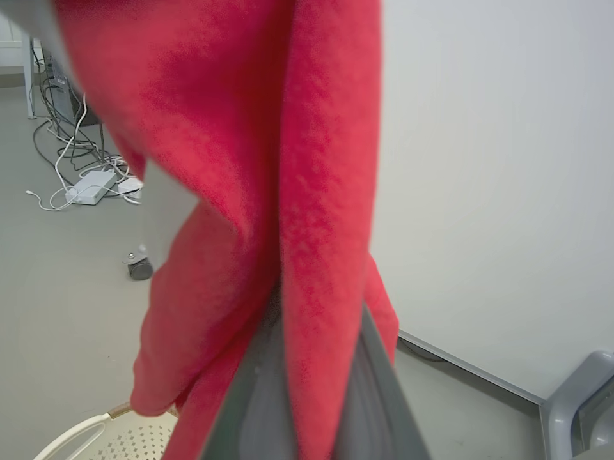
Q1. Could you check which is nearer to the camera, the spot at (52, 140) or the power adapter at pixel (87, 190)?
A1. power adapter at pixel (87, 190)

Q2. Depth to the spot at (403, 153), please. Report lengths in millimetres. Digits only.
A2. 538

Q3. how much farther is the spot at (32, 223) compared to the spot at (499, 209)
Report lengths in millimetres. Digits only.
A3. 431

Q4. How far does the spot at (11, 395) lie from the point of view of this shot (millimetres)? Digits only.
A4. 533

